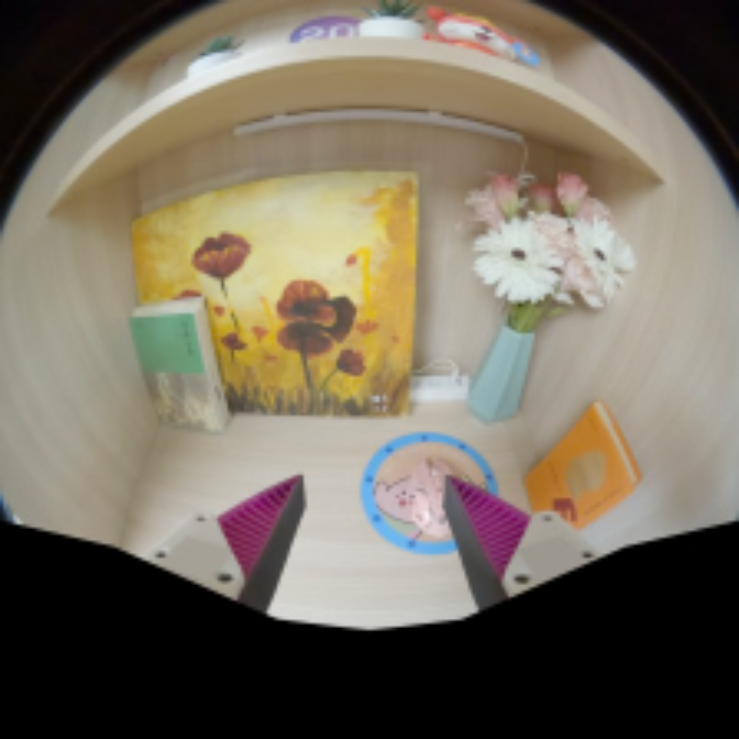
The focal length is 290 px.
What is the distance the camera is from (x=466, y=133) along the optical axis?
30.0 centimetres

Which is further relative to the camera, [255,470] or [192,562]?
[255,470]

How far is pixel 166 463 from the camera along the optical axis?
0.418 meters

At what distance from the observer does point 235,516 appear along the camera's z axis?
100 millimetres

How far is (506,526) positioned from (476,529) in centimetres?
1.3

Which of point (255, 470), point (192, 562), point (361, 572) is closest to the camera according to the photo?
point (192, 562)

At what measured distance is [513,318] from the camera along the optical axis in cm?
37.1

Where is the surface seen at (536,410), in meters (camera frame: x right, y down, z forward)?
(0.304, 0.077, 0.463)

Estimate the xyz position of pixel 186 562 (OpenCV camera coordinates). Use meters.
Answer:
(-0.060, 0.063, 0.062)

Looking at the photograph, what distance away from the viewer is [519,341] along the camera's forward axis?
376mm

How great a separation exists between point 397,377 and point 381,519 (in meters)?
0.224

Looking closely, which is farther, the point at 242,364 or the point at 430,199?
the point at 242,364

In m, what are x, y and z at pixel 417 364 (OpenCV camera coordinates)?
(0.095, -0.008, 0.578)

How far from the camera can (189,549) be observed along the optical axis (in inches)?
2.72

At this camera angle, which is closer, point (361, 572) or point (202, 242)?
point (361, 572)

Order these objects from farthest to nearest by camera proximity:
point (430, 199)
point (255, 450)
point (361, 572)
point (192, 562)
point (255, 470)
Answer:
1. point (255, 450)
2. point (255, 470)
3. point (430, 199)
4. point (361, 572)
5. point (192, 562)

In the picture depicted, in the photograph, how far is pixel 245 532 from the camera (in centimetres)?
9.0

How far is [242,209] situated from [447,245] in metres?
0.319

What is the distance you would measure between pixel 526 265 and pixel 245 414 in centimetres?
51.8

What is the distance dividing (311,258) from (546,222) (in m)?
0.306

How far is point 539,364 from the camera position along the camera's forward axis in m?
0.456

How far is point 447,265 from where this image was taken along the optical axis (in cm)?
44.8

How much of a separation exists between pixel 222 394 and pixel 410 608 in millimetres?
466
